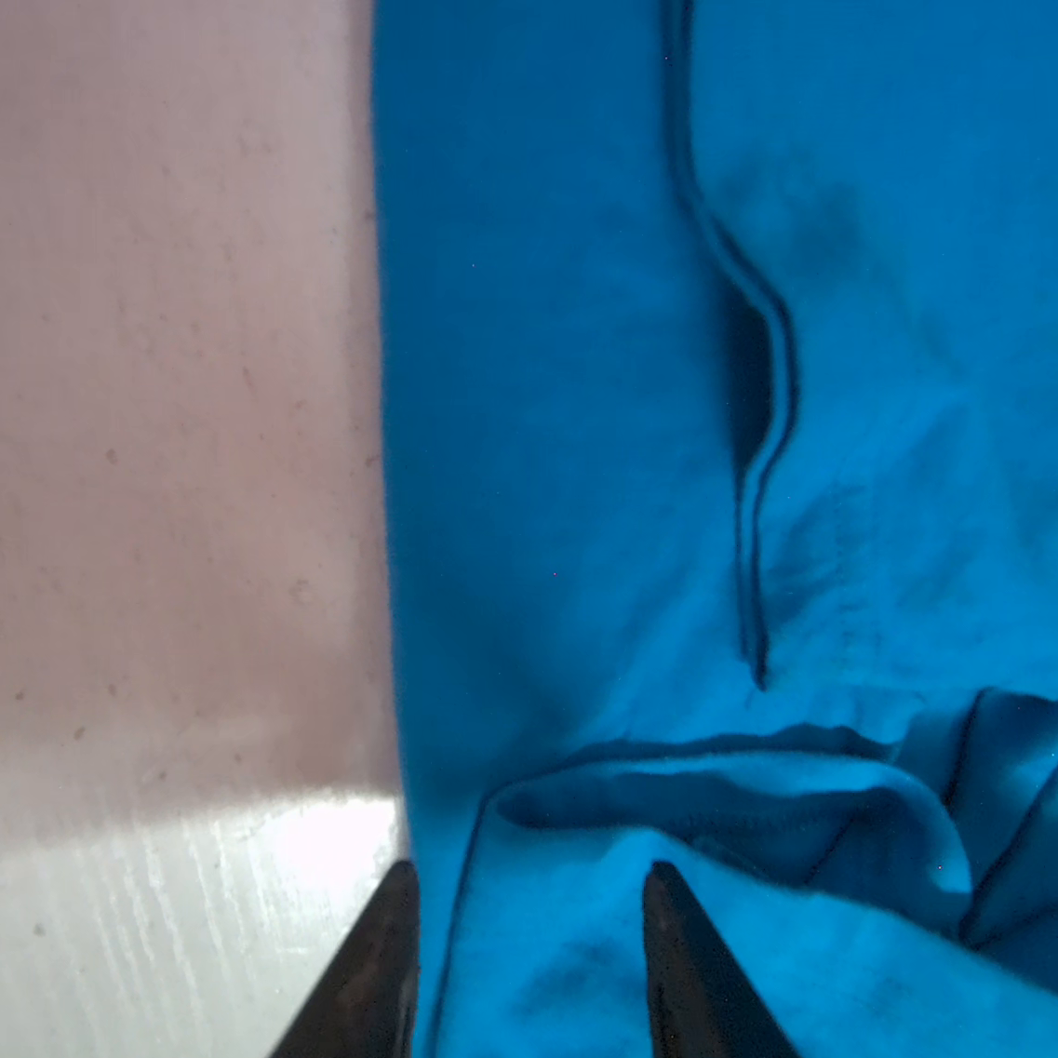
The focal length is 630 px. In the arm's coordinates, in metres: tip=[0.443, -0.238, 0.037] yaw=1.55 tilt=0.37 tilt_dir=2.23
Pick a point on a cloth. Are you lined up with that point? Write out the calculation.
Cloth: at (902, 328)
Where the gripper would land: (506, 858)
Offset right in the image ~ 0.053 m
Offset up in the image ~ 0.078 m
Image right, in the arm's axes = (cos(yaw), sin(yaw)) = (cos(1.55), sin(1.55)) = (0.021, 1.000)
Image up, in the arm's axes = (-sin(yaw), cos(yaw)) = (-1.000, 0.021)
Move = offset right * image right + offset up * image up = 0.053 * (0.021, 1.000) + 0.078 * (-1.000, 0.021) = (-0.077, 0.055) m
Target = tip + move = (0.443, -0.238) + (-0.077, 0.055) = (0.366, -0.183) m
Length of the move = sqrt((-0.077)**2 + 0.055**2) = 0.095 m
Lined up (within 0.02 m)? 0.095 >= 0.02, so no
